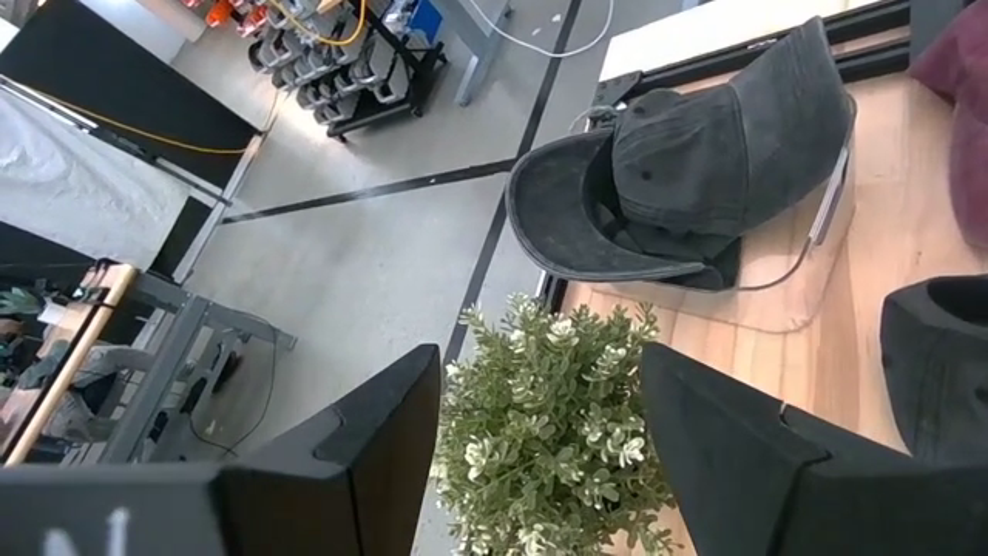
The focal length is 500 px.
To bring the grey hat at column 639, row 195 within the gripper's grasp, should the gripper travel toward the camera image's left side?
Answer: no
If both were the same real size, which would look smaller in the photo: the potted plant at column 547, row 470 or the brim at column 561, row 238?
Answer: the brim
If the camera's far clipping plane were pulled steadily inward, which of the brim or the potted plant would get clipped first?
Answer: the brim
